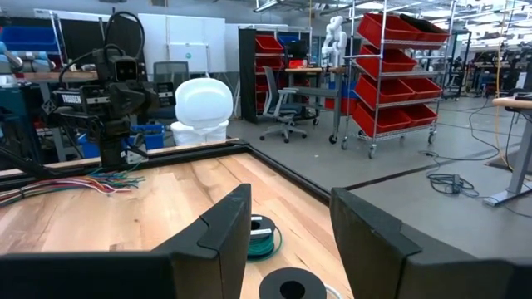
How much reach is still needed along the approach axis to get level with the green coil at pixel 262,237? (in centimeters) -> Approximately 22.1 centimeters
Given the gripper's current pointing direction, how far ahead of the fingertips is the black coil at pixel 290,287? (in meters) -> Approximately 0.117 meters
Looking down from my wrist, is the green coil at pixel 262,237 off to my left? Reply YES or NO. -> YES
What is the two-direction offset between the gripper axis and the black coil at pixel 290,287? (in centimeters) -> 1.4 centimeters right / 17.8 centimeters down
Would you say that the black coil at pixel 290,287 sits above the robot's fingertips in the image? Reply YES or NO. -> NO
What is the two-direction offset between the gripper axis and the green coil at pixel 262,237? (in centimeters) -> 1.8 centimeters left / 19.5 centimeters down
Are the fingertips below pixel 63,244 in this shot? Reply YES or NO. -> NO
